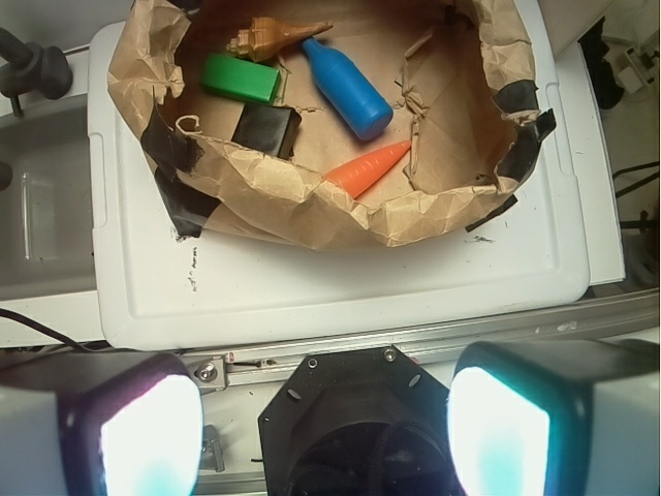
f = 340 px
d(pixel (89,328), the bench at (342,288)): 227 millimetres
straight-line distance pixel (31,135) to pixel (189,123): 254 millimetres
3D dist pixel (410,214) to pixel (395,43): 206 millimetres
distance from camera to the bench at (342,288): 281 millimetres
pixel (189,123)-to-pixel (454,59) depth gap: 119 millimetres
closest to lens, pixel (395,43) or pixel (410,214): pixel (410,214)
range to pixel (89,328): 293 millimetres
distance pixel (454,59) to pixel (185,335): 333 millimetres
